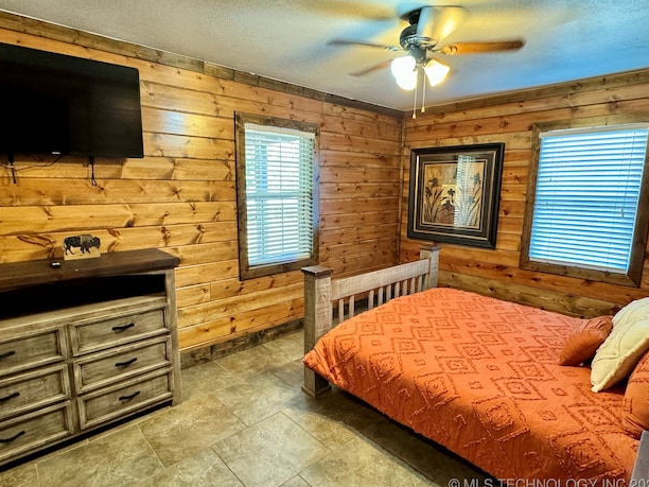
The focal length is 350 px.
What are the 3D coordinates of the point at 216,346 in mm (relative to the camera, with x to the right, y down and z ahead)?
(-950, 909, 3093)

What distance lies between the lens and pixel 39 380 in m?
1.88

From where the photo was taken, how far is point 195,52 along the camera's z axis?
2561 millimetres

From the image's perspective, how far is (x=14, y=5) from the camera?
1933 mm

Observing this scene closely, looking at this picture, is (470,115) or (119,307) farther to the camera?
(470,115)

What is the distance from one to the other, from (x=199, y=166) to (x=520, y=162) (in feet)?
10.1

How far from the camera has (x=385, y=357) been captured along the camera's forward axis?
2026mm

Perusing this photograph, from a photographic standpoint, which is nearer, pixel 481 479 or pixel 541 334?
pixel 481 479

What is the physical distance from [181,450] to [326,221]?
2475 millimetres

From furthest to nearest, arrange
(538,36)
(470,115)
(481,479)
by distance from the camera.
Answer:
(470,115) > (538,36) > (481,479)

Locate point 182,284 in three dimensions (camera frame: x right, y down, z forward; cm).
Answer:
(-115, 34, 284)

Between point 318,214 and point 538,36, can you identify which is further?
point 318,214

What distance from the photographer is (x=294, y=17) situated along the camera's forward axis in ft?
6.51

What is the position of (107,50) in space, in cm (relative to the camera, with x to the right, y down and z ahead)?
(-144, -128, 234)

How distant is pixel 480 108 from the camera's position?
3774 mm

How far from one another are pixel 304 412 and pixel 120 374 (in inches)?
46.5

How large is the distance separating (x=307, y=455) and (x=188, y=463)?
65 centimetres

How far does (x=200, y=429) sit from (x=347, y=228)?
2.55 metres

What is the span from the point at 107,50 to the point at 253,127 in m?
1.15

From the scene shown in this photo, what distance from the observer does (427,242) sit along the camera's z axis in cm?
441

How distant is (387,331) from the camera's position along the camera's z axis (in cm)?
228

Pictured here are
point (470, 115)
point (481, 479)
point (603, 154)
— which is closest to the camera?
point (481, 479)

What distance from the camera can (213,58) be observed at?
8.80ft
